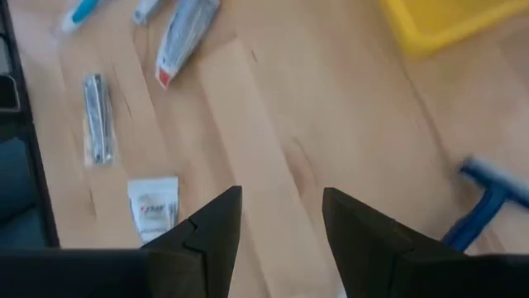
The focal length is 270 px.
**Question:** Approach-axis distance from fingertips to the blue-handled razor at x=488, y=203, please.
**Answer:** 29 mm

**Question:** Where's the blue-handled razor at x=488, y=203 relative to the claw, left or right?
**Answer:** Right

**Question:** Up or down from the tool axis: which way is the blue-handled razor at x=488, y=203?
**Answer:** Down

